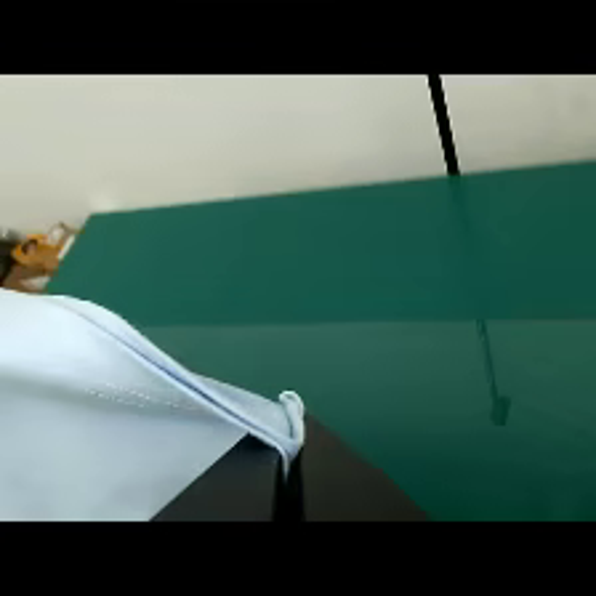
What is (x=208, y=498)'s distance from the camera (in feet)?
0.370

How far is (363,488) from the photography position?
0.381 ft

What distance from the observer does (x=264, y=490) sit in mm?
119

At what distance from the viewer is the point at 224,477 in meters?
0.122

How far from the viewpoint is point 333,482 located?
0.389 feet

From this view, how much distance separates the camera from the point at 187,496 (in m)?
0.114

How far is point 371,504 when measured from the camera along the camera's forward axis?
10.9cm
